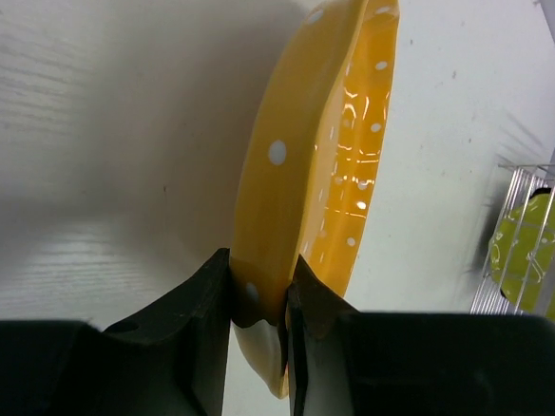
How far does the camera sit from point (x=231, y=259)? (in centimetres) 12 centimetres.
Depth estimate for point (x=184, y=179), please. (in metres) 0.18 metres.
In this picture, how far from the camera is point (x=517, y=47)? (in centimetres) 48 centimetres.
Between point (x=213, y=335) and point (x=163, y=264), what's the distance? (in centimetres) 10 centimetres.
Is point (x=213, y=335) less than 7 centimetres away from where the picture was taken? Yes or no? No.
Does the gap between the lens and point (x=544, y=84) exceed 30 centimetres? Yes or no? Yes.
